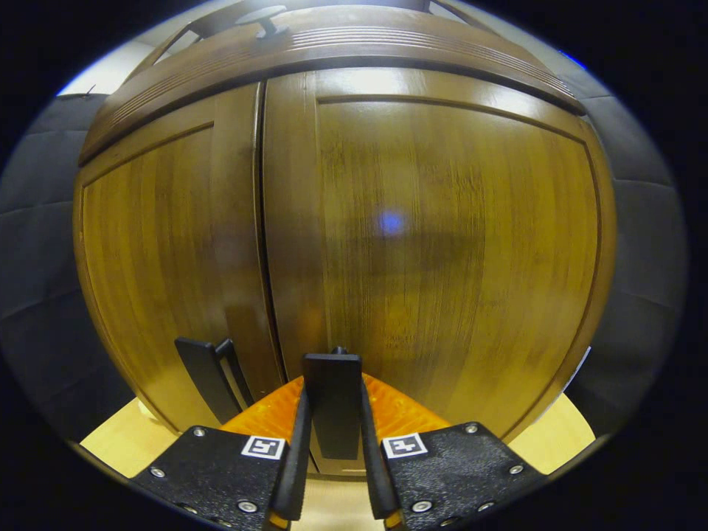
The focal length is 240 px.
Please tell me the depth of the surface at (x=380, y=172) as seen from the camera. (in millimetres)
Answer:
113 mm
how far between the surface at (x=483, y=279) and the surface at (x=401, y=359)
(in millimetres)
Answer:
77 mm
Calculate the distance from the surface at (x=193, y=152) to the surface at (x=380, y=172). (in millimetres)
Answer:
122 mm
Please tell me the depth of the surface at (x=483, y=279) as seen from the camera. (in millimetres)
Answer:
125 mm
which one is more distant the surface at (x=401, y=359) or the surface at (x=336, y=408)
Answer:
the surface at (x=401, y=359)
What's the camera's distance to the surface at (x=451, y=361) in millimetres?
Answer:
140 mm
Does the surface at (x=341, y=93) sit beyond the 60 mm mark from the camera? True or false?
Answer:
true
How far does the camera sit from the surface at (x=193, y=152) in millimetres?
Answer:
112 mm
